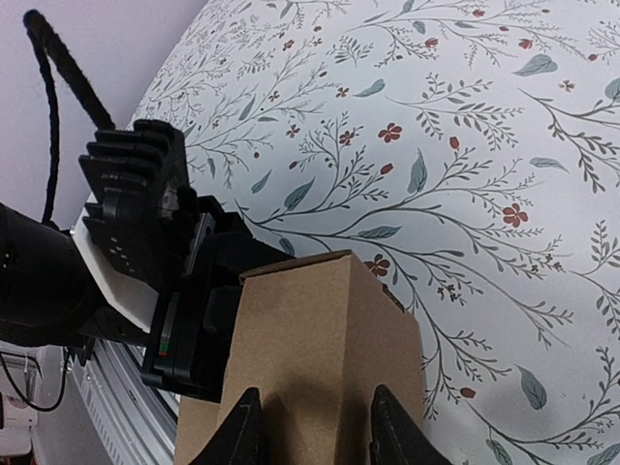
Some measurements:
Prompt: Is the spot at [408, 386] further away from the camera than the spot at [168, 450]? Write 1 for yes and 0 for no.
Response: 0

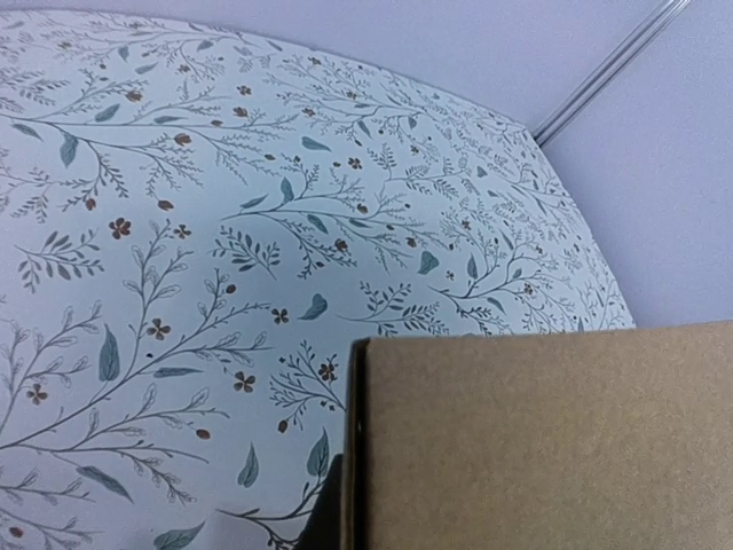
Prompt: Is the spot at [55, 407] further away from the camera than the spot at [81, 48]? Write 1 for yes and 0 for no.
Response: 0

